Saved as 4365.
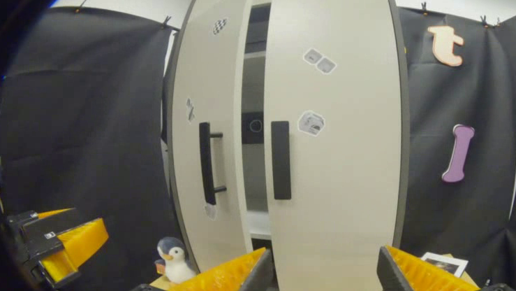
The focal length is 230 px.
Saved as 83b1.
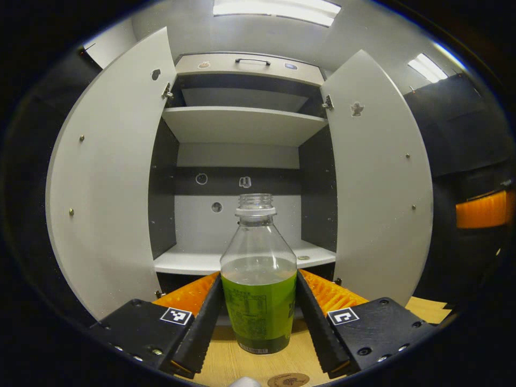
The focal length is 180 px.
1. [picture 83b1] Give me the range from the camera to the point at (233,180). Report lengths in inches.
24.0 in
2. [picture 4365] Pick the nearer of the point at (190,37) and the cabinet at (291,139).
the cabinet at (291,139)
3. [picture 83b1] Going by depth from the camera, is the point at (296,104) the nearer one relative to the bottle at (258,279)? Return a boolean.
false
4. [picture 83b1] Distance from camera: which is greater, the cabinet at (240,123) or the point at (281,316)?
the cabinet at (240,123)
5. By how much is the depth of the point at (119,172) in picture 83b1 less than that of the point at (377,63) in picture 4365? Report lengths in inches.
5.1 in
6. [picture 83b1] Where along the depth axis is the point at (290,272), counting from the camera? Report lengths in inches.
4.2 in
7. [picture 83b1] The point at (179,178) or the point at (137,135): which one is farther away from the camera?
the point at (179,178)
